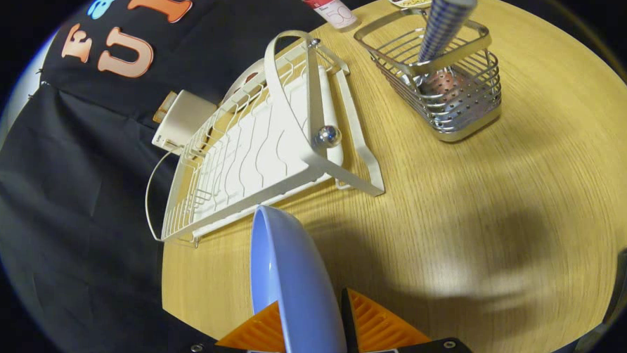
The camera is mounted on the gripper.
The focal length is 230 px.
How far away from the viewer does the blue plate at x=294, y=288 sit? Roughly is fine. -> ~3 in
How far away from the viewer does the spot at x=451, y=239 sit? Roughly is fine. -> ~5 in
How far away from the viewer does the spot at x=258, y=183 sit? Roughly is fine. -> ~13 in
